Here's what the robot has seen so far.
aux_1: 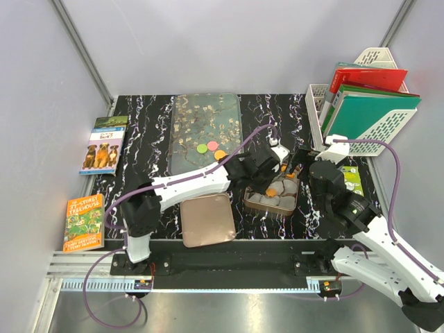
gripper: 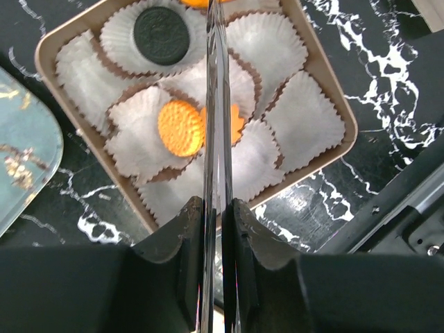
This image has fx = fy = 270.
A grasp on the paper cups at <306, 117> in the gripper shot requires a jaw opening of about six centimetres.
